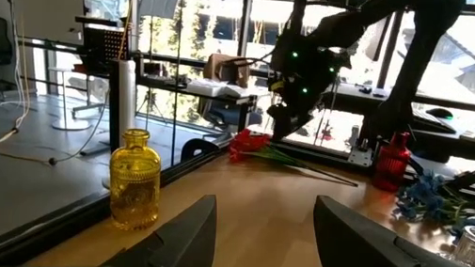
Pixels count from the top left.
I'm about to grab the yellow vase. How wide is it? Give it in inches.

2.4 inches

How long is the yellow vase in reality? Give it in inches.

5.1 inches

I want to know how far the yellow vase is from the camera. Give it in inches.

14.7 inches

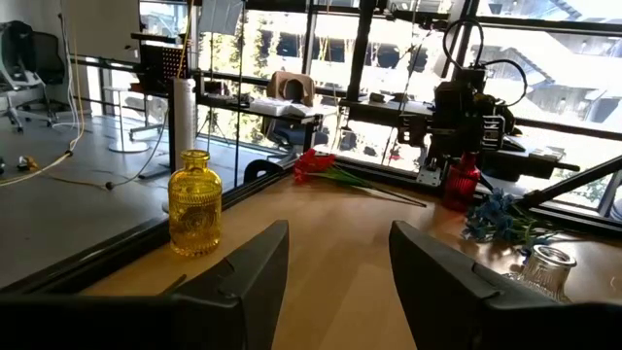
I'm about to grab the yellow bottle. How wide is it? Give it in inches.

2.4 inches

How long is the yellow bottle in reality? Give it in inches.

5.1 inches

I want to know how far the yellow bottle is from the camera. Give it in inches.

14.5 inches

